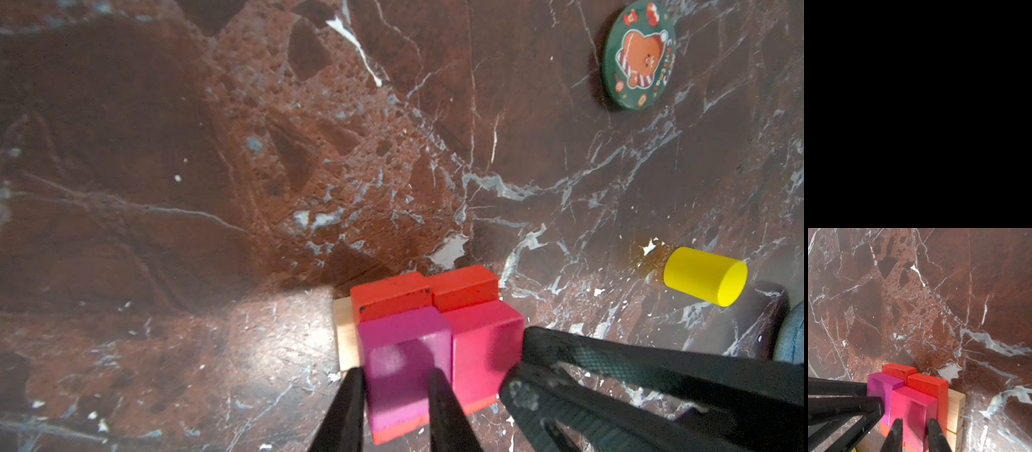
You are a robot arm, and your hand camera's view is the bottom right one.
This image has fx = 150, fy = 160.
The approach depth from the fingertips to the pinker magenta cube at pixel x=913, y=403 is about 0.9 cm.
